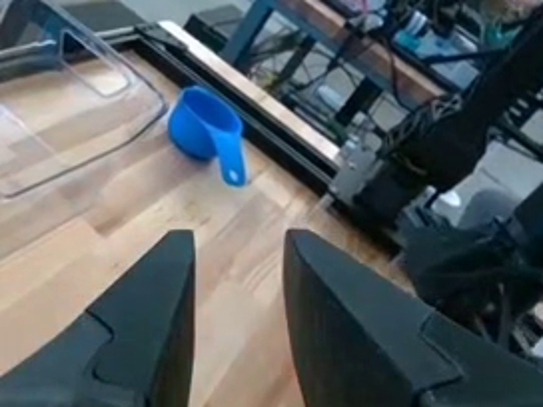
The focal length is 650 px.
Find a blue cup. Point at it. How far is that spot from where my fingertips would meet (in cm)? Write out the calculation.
Where the fingertips would meet: at (247, 262), depth ≈ 11.0 cm
Blue cup: at (204, 126), depth ≈ 67.1 cm
Ahead = object depth − fingertip depth = 67.1 − 11.0 = 56.1 cm
Right of the fingertips ≈ 0.7 cm
Down from the fingertips ≈ -4.2 cm
Straight-line distance = √(ahead² + right² + down²) = √(56.1² + 0.7² + (-4.2)²) = 56.3 cm
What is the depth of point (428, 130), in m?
0.698
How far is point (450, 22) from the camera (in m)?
2.079
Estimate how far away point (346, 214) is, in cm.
77.0
